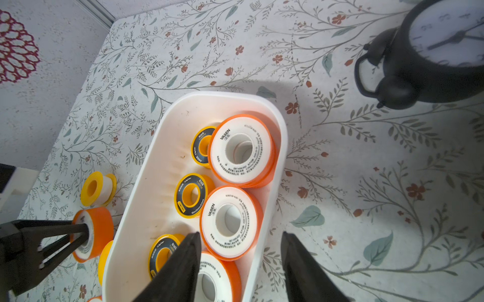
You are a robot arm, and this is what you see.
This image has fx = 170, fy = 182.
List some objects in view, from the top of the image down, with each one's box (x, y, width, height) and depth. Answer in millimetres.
- white plastic bin: [102, 92, 186, 210]; 220 mm
- yellow tape roll: [191, 126, 25, 42]; 243 mm
- yellow tape roll: [174, 173, 41, 45]; 220 mm

